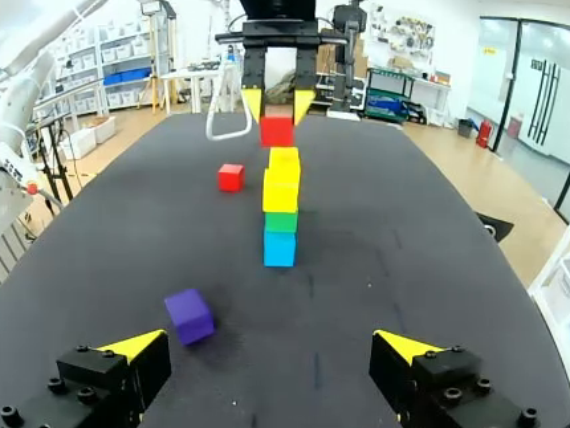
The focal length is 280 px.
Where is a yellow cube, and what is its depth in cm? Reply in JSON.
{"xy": [279, 183], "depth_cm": 24.1}
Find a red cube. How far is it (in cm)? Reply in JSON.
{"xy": [232, 174], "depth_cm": 38.1}
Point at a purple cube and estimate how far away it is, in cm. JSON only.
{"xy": [190, 316], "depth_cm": 19.5}
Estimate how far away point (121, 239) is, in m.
0.30
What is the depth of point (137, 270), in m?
0.26
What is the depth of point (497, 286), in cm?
26.0
